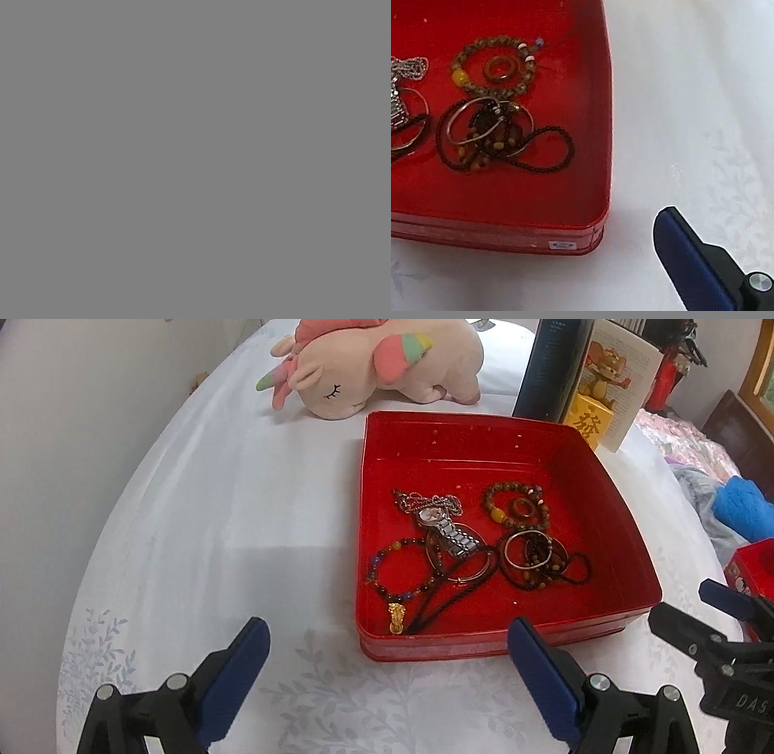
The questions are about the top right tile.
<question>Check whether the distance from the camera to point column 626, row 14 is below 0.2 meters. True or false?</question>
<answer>false</answer>
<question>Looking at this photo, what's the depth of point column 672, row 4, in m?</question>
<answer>approximately 0.326 meters</answer>
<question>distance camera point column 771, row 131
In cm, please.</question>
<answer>approximately 25.6 centimeters</answer>
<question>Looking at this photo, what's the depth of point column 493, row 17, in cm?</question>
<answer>approximately 30.9 centimeters</answer>
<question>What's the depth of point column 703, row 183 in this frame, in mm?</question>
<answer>approximately 236 millimeters</answer>
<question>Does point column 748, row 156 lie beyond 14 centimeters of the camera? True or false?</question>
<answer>true</answer>
